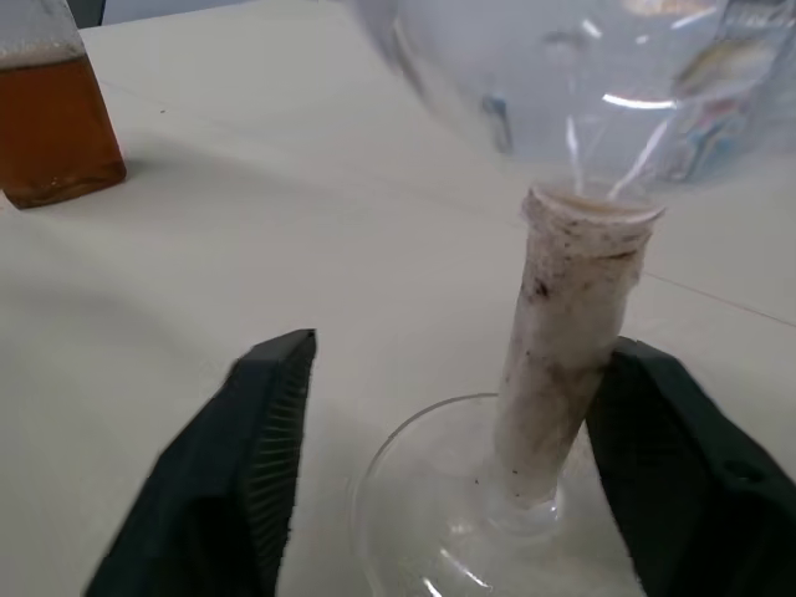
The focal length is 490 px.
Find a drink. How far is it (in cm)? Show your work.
Location: (59, 148)
Opposite edges: (44, 65), (66, 199)
Size in pixels = √((66 − 44)² + (199 − 65)²) = 136 px
True size ≈ 6.1 cm
Distance from the camera = focal length × true size / size in pixels = 490 × 6.1 / 136 = 22.0 cm
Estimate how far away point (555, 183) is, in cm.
6.9
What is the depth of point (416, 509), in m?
0.108
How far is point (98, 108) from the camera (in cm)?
24.4
